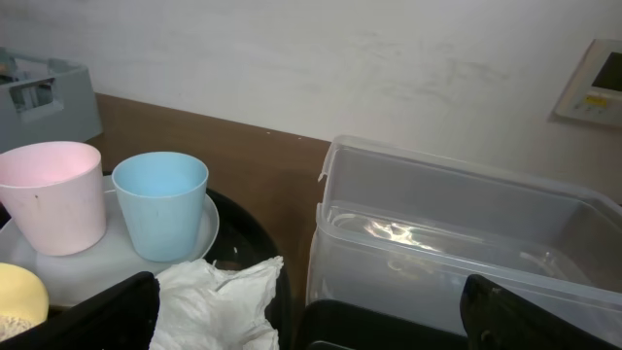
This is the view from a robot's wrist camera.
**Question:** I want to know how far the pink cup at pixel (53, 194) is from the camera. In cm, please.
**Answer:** The pink cup at pixel (53, 194) sits about 23.8 cm away.

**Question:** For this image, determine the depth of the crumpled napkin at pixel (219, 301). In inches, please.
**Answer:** About 8.7 in.

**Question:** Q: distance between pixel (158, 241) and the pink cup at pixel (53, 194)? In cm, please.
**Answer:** Roughly 8.4 cm.

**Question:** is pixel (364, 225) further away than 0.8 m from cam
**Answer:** no

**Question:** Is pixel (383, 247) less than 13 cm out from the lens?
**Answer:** no

